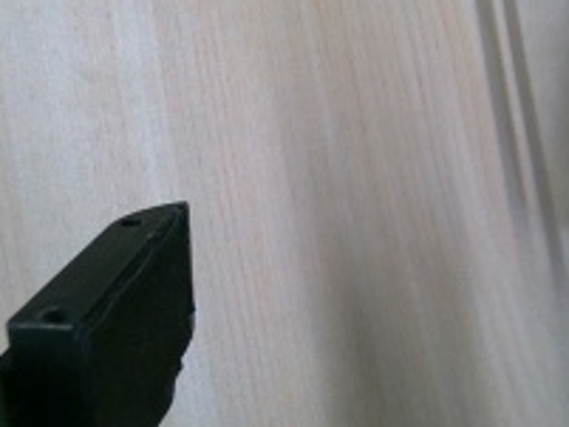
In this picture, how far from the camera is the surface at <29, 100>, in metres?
0.16m
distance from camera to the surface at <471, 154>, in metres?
0.15m
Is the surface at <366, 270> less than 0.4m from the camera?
yep
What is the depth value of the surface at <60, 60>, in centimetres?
16cm
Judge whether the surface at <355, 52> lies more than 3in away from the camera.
yep
